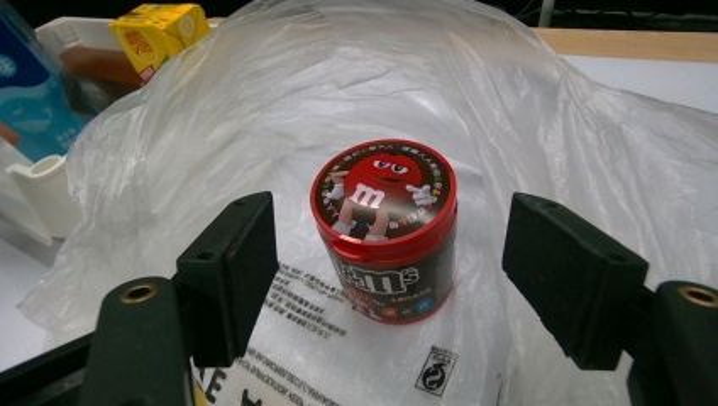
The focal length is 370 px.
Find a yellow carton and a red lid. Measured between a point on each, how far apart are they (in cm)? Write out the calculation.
Yellow carton: pixel (160, 29), depth ≈ 25.9 cm
Red lid: pixel (385, 185), depth ≈ 15.9 cm
Difference across the image ≈ 19.1 cm
Depth difference = 25.9 - 15.9 = 10.0 cm
Straight-line distance = √(difference across the image² + depth difference²) = √(19.1² + 10.0²) = 21.6 cm
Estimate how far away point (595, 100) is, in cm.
15.5
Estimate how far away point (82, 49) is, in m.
0.414
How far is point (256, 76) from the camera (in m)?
0.236
